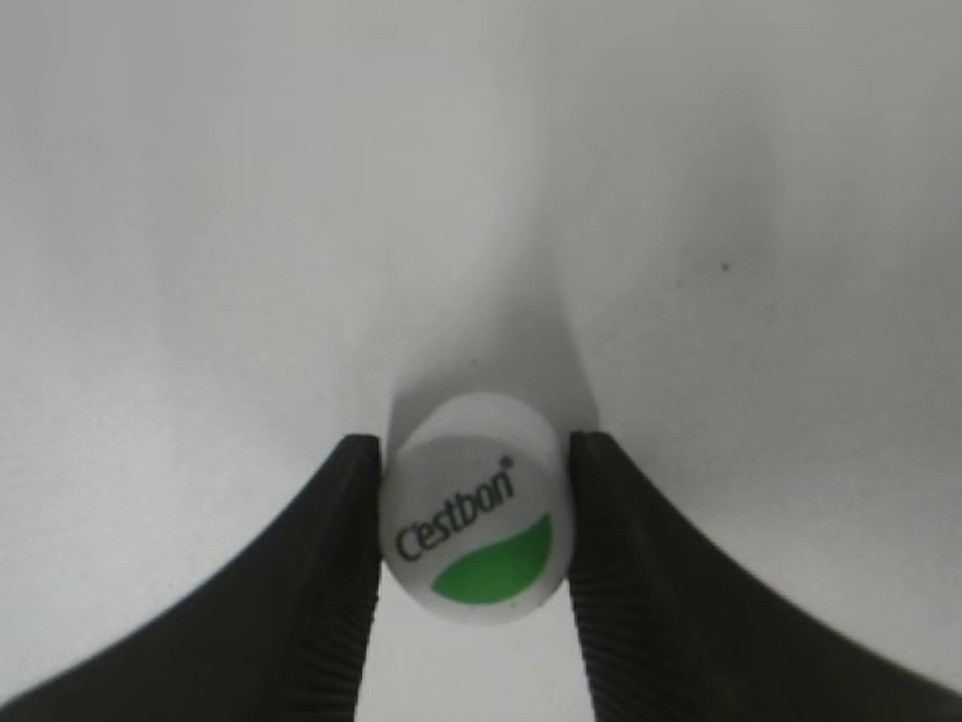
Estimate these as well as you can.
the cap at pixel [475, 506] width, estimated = 2.8 cm
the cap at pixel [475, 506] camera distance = 10.8 cm
